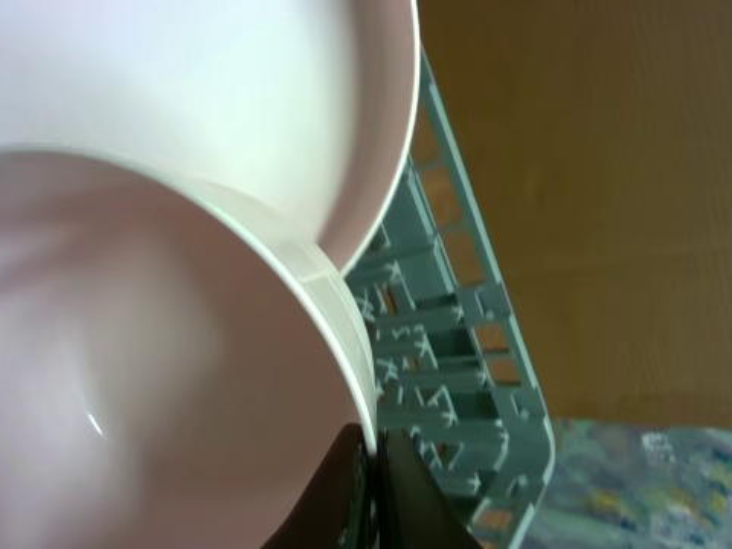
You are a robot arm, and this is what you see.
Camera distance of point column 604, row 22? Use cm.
41.9 centimeters
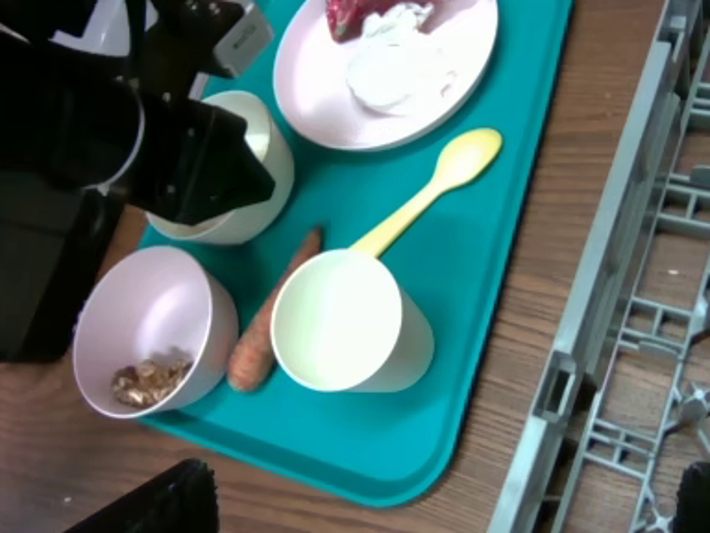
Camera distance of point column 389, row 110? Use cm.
45.1 centimeters
